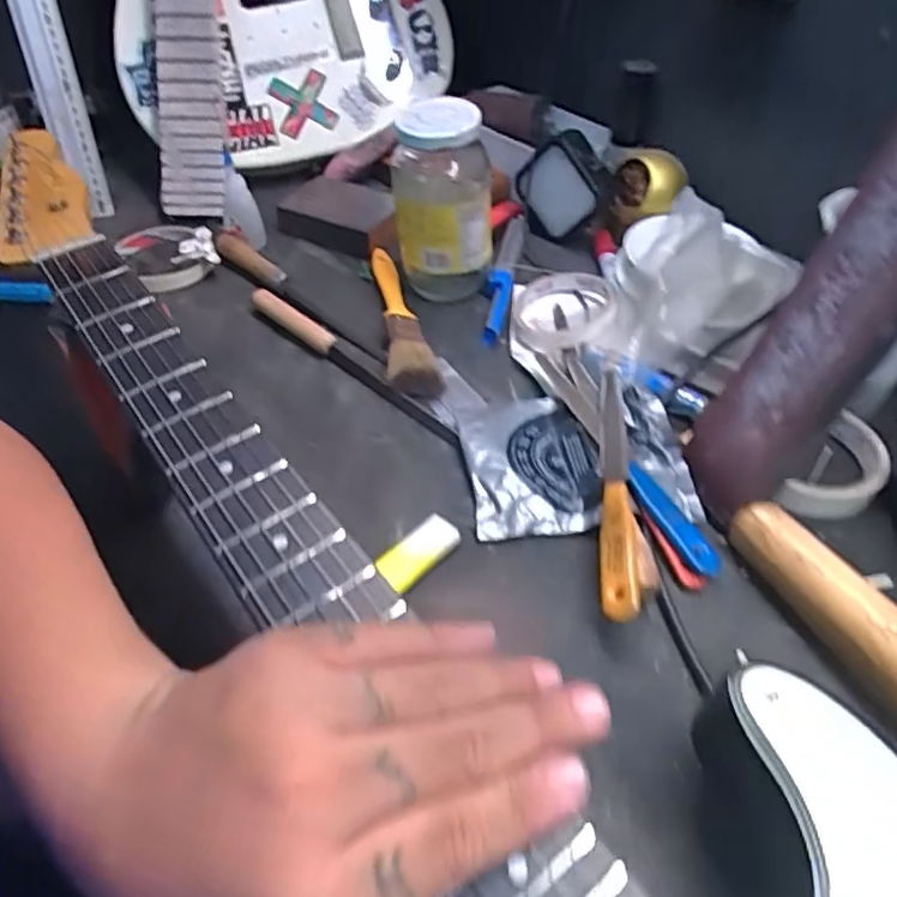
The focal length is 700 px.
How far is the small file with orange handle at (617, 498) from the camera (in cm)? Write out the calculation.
Edge pixels: (617, 372), (616, 622)
Real size across the line of sight ≈ 14.6 cm
Size in the image = √((617 − 616)² + (622 − 372)²) = 250 px
Distance from the camera = focal length × real size ÷ size in the image = 700 × 14.6 ÷ 250 = 40.9 cm
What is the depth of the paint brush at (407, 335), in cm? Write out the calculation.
Edge pixels: (375, 247), (429, 399)
Real size across the line of sight ≈ 12.4 cm
Size in the image = √((429 − 375)² + (399 − 247)²) = 161 px
Distance from the camera = focal length × real size ÷ size in the image = 700 × 12.4 ÷ 161 = 53.9 cm
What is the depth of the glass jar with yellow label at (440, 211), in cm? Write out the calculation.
Edge pixels: (439, 96), (443, 302)
Real size across the line of sight ≈ 15.8 cm
Size in the image = √((443 − 439)² + (302 − 96)²) = 206 px
Distance from the camera = focal length × real size ÷ size in the image = 700 × 15.8 ÷ 206 = 53.7 cm
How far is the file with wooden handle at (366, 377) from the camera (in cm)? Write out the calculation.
Edge pixels: (250, 296), (458, 436)
Real size across the line of sight ≈ 18.0 cm
Size in the image = √((458 − 250)² + (436 − 296)²) = 251 px
Distance from the camera = focal length × real size ÷ size in the image = 700 × 18.0 ÷ 251 = 50.2 cm
